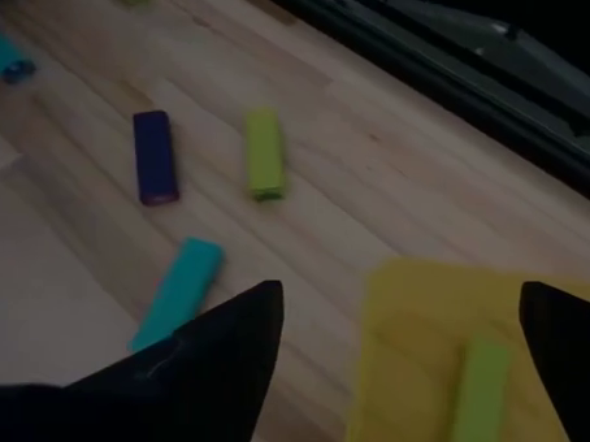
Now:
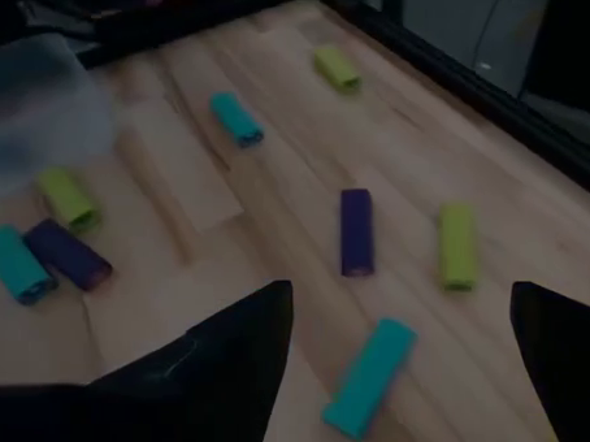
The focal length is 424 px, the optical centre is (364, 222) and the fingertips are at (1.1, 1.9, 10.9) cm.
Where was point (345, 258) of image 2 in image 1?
[143, 186]
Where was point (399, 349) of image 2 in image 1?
[207, 266]
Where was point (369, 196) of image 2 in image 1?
[167, 118]
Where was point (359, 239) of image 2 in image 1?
[160, 166]
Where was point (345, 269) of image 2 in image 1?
[144, 198]
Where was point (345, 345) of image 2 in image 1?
[153, 274]
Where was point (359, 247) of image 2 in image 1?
[161, 174]
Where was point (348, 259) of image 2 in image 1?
[148, 187]
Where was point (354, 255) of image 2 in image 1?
[154, 183]
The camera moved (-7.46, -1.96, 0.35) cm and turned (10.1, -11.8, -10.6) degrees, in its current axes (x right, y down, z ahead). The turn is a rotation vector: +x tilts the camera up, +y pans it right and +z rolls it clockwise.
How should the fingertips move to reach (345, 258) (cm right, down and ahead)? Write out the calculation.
Same point in image 1: (143, 186)
Lens distortion: small
Without the rotation = (143, 186) rotated by (-10.1, 11.8, 10.6) degrees = (248, 232)
Shift in x = 248 - 345 = -97 px
Pixels from centre = 248 - 364 = -116 px
Depth = (focal length * move right - pixels from centre * move ahead) / shift = (424 * (-7.46) - (-116) * 0.35) / (-97) = (-3163.04 - (-40.6)) / (-97) = -3122.44 / (-97) = 32.2 cm
Right of the camera = (x - centre x) * depth / focal length = (345 - 364) * 32.2 / 424 = -1.4 cm
Down from the camera = (y - centre y) * depth / focal length = (258 - 222) * 32.2 / 424 = 2.7 cm
Offset = (right, down, depth) - fingertips = (-1.4, 2.7, 32.2) - (1.1, 1.9, 10.9) = (-2.5, 0.8, 21.3) cm
Would closing now pinch that exact spot? no
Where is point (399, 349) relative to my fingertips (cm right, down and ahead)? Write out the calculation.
Same point in image 1: (207, 266)
Lens distortion: small
Without the rotation = (207, 266) rotated by (-10.1, 11.8, 10.6) degrees = (285, 318)
Shift in x = 285 - 399 = -114 px
Pixels from centre = 285 - 364 = -79 px
Depth = (focal length * move right - pixels from centre * move ahead) / shift = (424 * (-7.46) - (-79) * 0.35) / (-114) = (-3163.04 - (-27.65)) / (-114) = -3135.39 / (-114) = 27.5 cm
Right of the camera = (x - centre x) * depth / focal length = (399 - 364) * 27.5 / 424 = 2.3 cm
Down from the camera = (y - centre y) * depth / focal length = (349 - 222) * 27.5 / 424 = 8.2 cm
Offset = (right, down, depth) - fingertips = (2.3, 8.2, 27.5) - (1.1, 1.9, 10.9) = (1.2, 6.3, 16.6) cm
Would closing now pinch that exact spot? no
